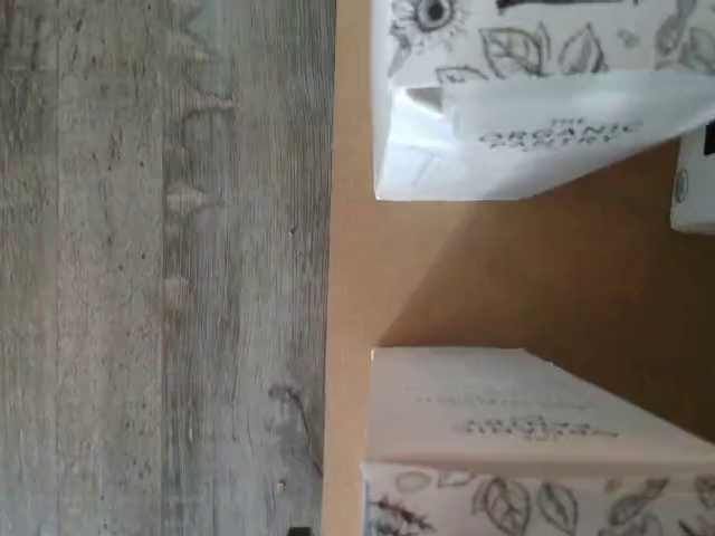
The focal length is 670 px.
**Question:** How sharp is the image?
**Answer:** Somewhat soft and slightly blurry

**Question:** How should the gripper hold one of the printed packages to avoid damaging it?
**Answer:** Gently by its sides, without crushing it

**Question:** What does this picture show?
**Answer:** White packages printed with dark leaf drawings sit on a flat tan surface beside weathered grey wood-grain planks.

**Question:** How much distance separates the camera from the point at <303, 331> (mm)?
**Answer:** 363 millimeters

